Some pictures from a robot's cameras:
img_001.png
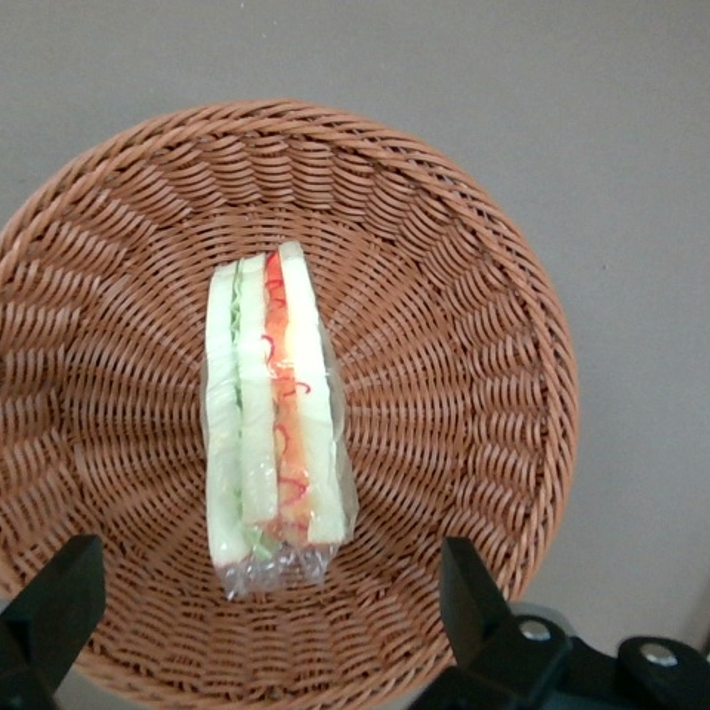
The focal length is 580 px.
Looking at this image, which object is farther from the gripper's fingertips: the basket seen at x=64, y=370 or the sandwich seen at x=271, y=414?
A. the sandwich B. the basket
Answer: B
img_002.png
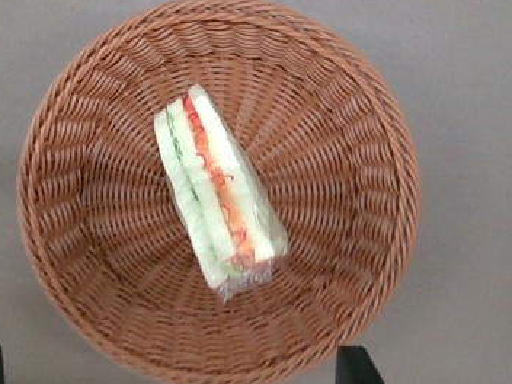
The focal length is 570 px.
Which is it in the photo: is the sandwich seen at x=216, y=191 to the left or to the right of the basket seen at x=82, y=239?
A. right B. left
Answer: A
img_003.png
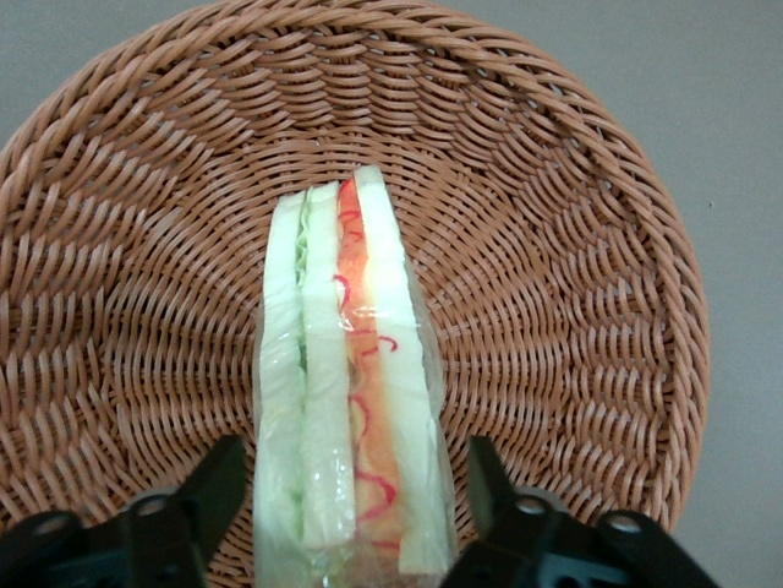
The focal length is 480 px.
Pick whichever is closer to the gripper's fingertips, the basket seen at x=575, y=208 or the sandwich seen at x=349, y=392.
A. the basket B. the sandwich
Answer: B
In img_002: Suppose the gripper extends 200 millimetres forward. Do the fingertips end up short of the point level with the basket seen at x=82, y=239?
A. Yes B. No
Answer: A
